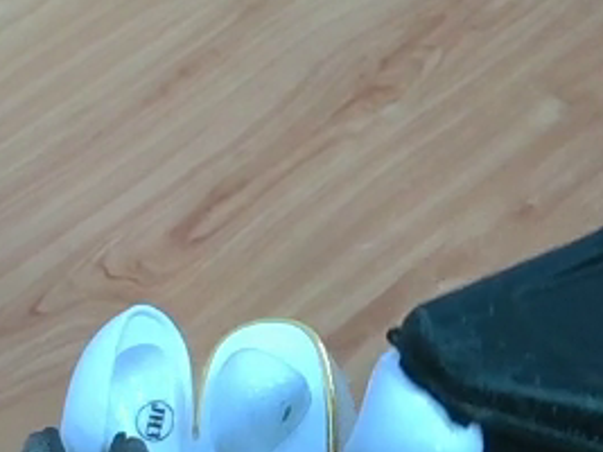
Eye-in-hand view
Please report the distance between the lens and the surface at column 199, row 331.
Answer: Estimated at 46.4 centimeters.
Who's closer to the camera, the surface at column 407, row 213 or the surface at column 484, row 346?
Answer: I'd say the surface at column 484, row 346.
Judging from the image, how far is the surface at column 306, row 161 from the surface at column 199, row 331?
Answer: I'd say 11.4 centimeters.
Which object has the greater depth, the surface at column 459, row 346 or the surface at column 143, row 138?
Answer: The surface at column 143, row 138 is farther.
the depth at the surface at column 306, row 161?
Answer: Approximately 52.6 centimeters.
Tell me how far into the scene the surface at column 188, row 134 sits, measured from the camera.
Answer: 53.0 centimeters, roughly.
